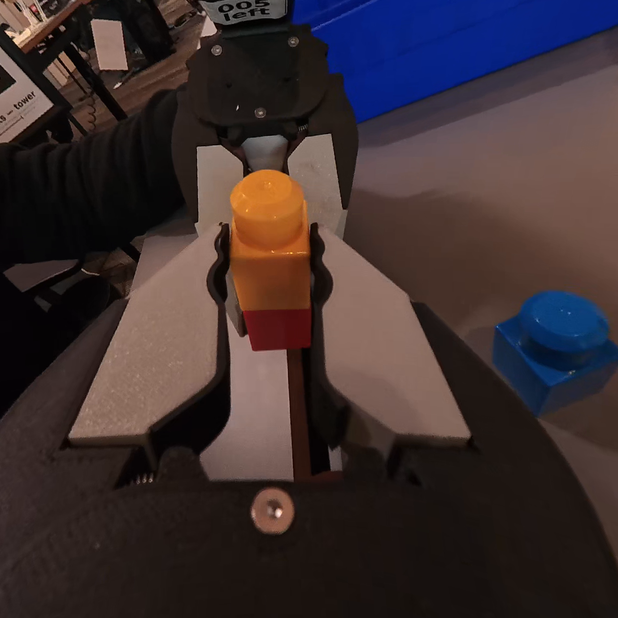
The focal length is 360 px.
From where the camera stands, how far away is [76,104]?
132.92 inches

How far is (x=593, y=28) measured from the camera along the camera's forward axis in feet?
0.967

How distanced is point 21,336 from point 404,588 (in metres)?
0.493

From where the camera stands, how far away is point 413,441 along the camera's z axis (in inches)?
2.70

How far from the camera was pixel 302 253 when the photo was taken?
0.130m

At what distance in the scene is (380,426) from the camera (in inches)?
2.74

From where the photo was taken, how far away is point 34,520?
53 millimetres

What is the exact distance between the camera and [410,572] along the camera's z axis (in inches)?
1.99

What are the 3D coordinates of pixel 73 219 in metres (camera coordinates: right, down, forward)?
(-0.261, -0.099, 0.361)

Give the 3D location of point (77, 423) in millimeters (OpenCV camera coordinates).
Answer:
(-42, 20, 64)

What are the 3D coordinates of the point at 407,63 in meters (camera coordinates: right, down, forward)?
(0.083, -0.213, 0.296)

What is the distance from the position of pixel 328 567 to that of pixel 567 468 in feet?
0.143

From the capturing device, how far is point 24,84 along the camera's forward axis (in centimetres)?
59.0

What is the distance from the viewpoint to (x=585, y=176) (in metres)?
0.240

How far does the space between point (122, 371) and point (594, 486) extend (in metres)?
0.189

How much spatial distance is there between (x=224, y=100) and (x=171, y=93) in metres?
0.158

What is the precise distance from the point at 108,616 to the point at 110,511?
0.037 feet

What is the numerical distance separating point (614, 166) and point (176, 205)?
1.168 feet
